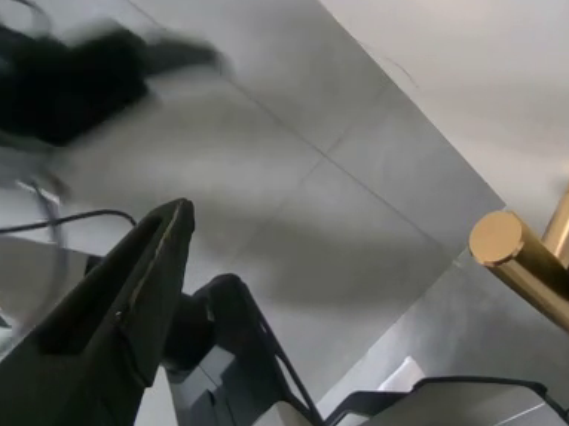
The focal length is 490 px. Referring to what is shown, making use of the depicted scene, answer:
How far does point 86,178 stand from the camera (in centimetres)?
62.5

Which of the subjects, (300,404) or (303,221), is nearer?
(300,404)

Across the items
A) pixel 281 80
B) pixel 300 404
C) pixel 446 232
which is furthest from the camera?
pixel 446 232

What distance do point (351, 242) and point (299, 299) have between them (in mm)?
137

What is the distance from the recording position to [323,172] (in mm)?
709

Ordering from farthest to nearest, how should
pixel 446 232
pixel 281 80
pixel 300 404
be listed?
pixel 446 232 > pixel 281 80 > pixel 300 404

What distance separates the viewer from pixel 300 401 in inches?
17.59

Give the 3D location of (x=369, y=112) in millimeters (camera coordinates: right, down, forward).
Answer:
(120, -142, 672)

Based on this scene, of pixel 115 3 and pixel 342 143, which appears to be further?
pixel 342 143

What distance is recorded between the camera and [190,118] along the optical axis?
0.616 meters

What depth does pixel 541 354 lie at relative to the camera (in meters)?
0.722

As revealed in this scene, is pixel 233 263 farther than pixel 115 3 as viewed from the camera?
Yes

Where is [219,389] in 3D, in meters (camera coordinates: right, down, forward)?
(-0.064, 0.178, 0.494)

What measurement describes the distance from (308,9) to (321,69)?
74mm

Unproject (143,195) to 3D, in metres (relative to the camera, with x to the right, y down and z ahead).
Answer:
(-0.181, -0.023, 0.655)

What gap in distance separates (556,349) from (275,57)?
23.85 inches

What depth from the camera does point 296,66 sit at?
611 millimetres

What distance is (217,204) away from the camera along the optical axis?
0.692 m

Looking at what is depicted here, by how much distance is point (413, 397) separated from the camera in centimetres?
61.1

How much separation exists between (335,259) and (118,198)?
0.352m

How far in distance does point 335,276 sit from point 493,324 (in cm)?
29.1

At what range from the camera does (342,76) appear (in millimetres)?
633

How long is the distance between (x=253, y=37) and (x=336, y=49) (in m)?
0.107
